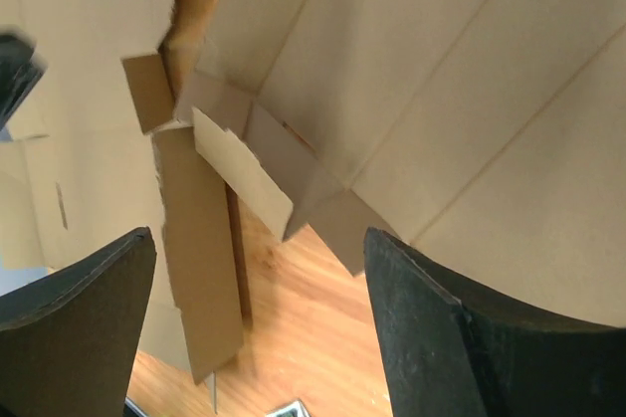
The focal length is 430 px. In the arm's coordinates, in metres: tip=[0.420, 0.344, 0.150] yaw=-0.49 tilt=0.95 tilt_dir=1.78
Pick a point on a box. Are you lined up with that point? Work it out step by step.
Box: at (437, 92)
Spot straight below the gripper: (400, 184)
Offset right in the picture: about 0.018 m
Offset up in the picture: about 0.051 m
Picture right, in the arm's axes = (cos(yaw), sin(yaw)) = (cos(-0.49), sin(-0.49)) = (0.882, -0.471)
Picture up, in the arm's axes = (-sin(yaw), cos(yaw)) = (0.471, 0.882)
Move = offset right * picture right + offset up * picture up = 0.018 * (0.882, -0.471) + 0.051 * (0.471, 0.882) = (0.040, 0.037) m
New position = tip + move = (0.420, 0.344) + (0.040, 0.037) = (0.460, 0.381) m
Distance to move = sqrt(0.040^2 + 0.037^2) = 0.054 m
Lined up (within 0.02 m)? 0.054 >= 0.02, so no
